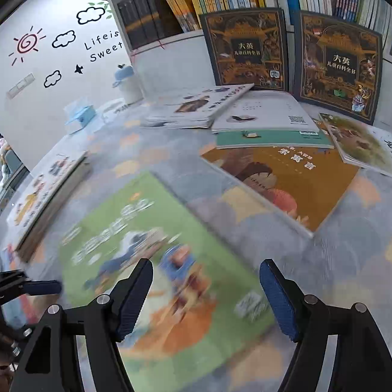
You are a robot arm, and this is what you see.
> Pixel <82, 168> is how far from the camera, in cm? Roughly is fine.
30 cm
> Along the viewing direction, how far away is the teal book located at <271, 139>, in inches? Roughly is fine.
9 in
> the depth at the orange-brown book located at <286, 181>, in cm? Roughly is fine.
18 cm
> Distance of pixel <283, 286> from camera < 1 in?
No
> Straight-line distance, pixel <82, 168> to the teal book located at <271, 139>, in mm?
322 mm
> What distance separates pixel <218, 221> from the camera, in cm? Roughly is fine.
18 cm
